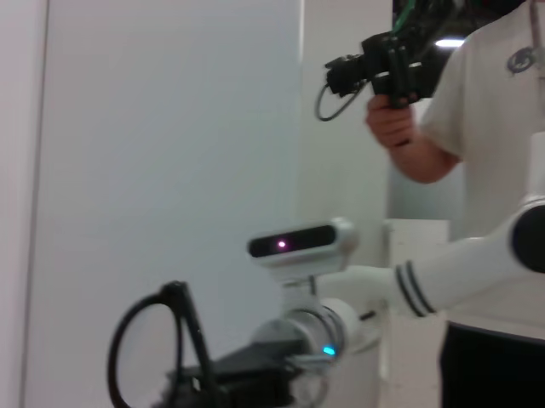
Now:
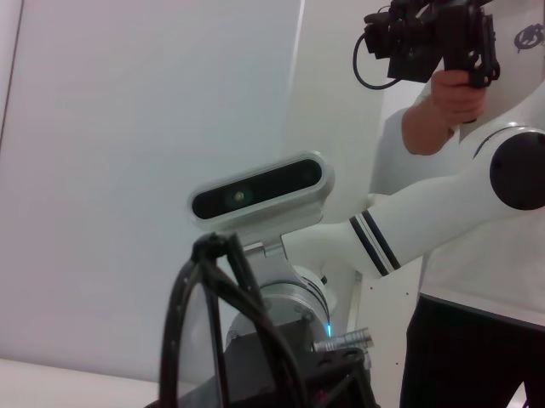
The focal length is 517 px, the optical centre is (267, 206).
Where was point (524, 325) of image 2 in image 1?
out of view
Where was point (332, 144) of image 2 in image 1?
[342, 174]
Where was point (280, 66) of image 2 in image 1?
[283, 125]
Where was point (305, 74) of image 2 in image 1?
[307, 110]
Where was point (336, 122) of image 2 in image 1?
[344, 152]
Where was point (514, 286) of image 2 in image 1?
[537, 307]
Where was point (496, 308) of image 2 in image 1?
[522, 331]
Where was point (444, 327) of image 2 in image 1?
[474, 353]
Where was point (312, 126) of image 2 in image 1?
[320, 159]
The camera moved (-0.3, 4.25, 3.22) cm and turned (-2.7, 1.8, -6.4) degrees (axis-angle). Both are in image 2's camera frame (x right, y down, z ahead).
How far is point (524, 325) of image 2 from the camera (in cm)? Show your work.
In image 1: out of view, so can't triangulate
Estimated depth ≈ 82.2 cm
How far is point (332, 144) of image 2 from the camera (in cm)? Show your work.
In image 1: (342, 174)
Lens distortion: small
With the camera's turn undone = (342, 174) rotated by (2.7, -1.8, 6.4) degrees = (330, 157)
Parallax in y = 157 − 144 = 13 px
Pixels from centre = 157 − 206 = -49 px
Depth = (focal length × move down − pixels from centre × move ahead) ÷ parallax = (517 × 4.25 − (-49) × 3.22) ÷ 13 = (2197.25 − (-157.78)) ÷ 13 = 2355.03 ÷ 13 = 181.2 cm
